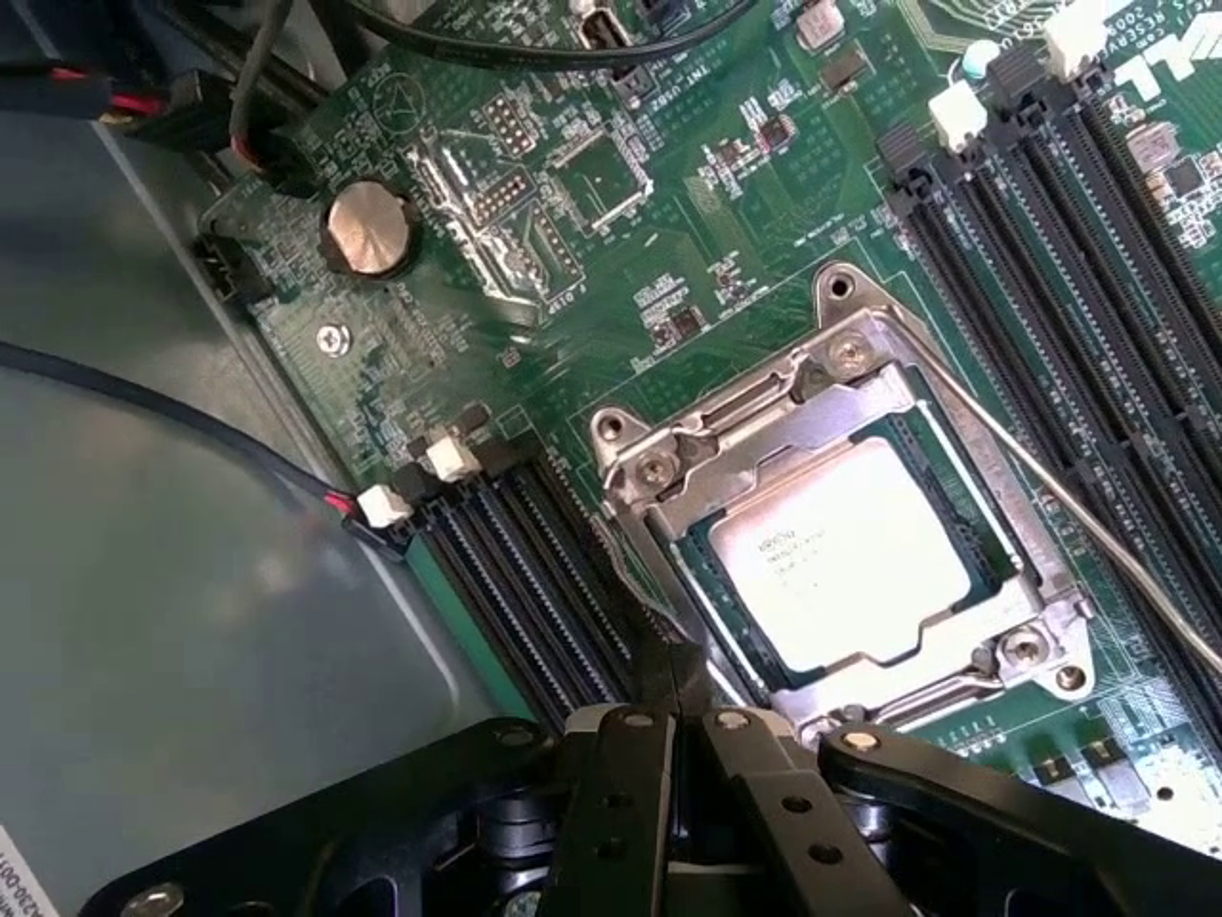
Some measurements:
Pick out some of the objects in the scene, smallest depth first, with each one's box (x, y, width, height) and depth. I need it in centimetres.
silver screw: [842, 732, 38, 21]; 10.5 cm
silver screw: [716, 711, 34, 21]; 11.4 cm
black cable: [346, 0, 412, 73]; 13.2 cm
black RAM slot: [1081, 99, 141, 268]; 13.5 cm
black RAM slot: [1058, 111, 164, 298]; 13.6 cm
black cable: [229, 0, 65, 166]; 14.1 cm
black RAM slot: [905, 204, 317, 547]; 14.9 cm
silver screw: [827, 332, 47, 44]; 14.9 cm
silver screw: [1002, 629, 48, 40]; 15.2 cm
metal CPU socket: [590, 264, 504, 475]; 15.4 cm
silver screw: [1056, 665, 30, 27]; 15.8 cm
green motherboard: [202, 0, 1020, 854]; 16.2 cm
silver screw: [636, 453, 42, 34]; 16.3 cm
black cable: [158, 0, 170, 117]; 17.7 cm
silver screw: [315, 323, 38, 36]; 17.9 cm

